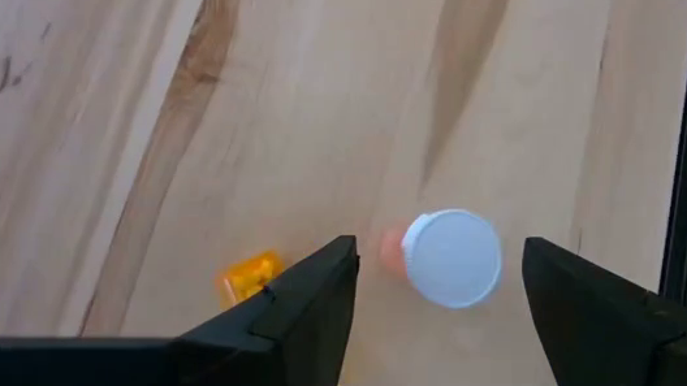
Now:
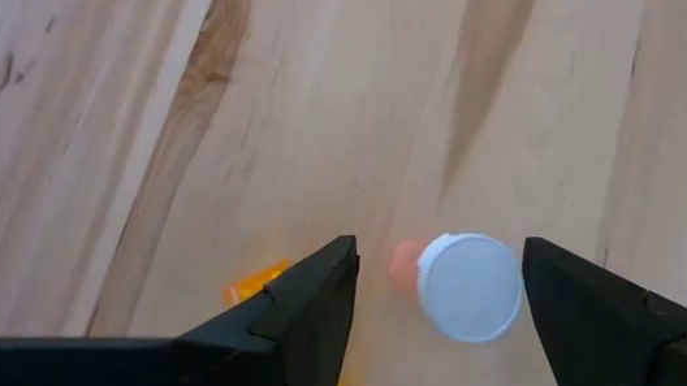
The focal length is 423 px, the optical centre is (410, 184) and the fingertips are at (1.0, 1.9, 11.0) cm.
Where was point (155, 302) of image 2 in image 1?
[150, 294]
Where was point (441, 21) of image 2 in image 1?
[419, 23]
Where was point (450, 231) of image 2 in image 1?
[432, 211]
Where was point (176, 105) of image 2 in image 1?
[167, 104]
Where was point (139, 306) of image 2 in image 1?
[134, 298]
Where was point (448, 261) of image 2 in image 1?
[432, 232]
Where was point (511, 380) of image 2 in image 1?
[494, 350]
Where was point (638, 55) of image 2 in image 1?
[605, 54]
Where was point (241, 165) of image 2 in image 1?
[230, 161]
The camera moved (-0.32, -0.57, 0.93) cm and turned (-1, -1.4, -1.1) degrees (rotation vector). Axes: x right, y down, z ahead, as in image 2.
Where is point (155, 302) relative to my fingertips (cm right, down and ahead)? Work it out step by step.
Same point in image 1: (150, 294)
Lens distortion: small
Corrected for the turn = (150, 294) rotated by (1, 1.4, 1.1) degrees = (163, 280)
Shift in y = 280 − 302 = -22 px
Pixels from centre = 280 − 184 = 96 px
Depth = (focal length × move down − pixels from centre × move ahead) / shift = (423 × (-0.57) − 96 × 0.93) / (-22) = (-241.11 − 89.28) / (-22) = -330.39 / (-22) = 15.0 cm
Right of the camera = (x − centre x) × depth / focal length = (155 − 410) × 15.0 / 423 = -9.0 cm
Down from the camera = (y − centre y) × depth / focal length = (302 − 184) × 15.0 / 423 = 4.2 cm
Offset = (right, down, depth) − fingertips = (-9.0, 4.2, 15.0) − (1.0, 1.9, 11.0) = (-10.0, 2.3, 4.0) cm
Between the fingers? no
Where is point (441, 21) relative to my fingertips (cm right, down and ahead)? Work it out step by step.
Same point in image 1: (419, 23)
Lens distortion: small
Corrected for the turn = (419, 23) rotated by (1, 1.4, 1.1) degrees = (433, 15)
Shift in x = 433 − 441 = -8 px, too small to triangulate
Depth ≈ 17.5 cm
Right of the camera = (x − centre x) × depth / focal length = (441 − 410) × 17.5 / 423 = 1.3 cm
Down from the camera = (y − centre y) × depth / focal length = (21 − 184) × 17.5 / 423 = -6.7 cm
Offset = (right, down, depth) − fingertips = (1.3, -6.7, 17.5) − (1.0, 1.9, 11.0) = (0.3, -8.6, 6.5) cm
Between the fingers? no
